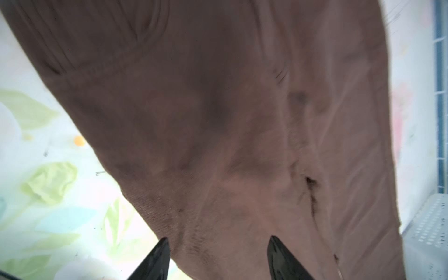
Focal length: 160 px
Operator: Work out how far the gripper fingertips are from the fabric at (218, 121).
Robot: 0.097m
